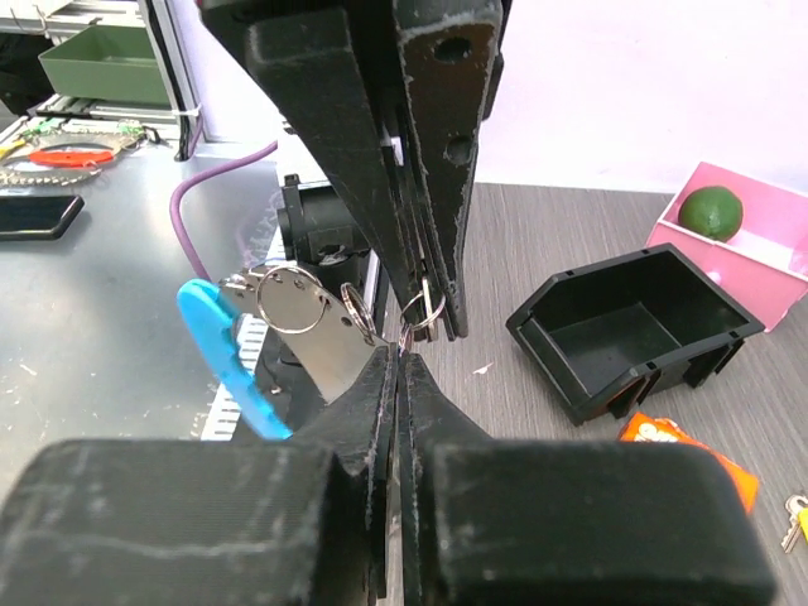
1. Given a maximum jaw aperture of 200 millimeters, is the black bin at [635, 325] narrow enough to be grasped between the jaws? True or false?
True.
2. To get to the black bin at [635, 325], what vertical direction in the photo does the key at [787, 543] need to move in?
Up.
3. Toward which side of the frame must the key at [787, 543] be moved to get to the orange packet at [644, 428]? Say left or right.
Left.
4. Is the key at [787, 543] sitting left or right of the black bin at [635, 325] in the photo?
Right.
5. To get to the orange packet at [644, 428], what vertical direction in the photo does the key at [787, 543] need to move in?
Up.
